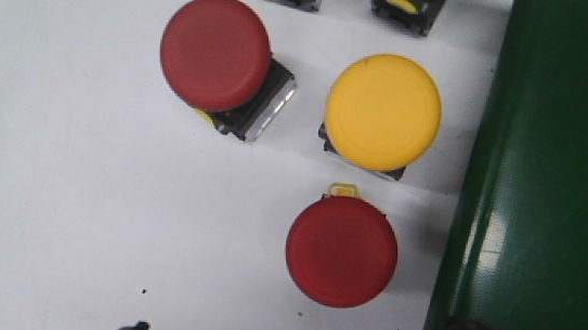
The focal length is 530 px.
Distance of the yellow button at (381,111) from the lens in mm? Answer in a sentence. The range from the camera to the yellow button at (381,111) is 177 millimeters.
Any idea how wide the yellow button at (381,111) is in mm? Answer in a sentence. A gripper closing on the yellow button at (381,111) needs an opening of about 38 millimeters.
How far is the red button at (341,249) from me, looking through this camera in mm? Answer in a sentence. The estimated depth of the red button at (341,249) from the camera is 180 millimeters.
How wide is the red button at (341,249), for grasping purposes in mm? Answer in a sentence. Width-wise, the red button at (341,249) comes in at 38 millimeters.
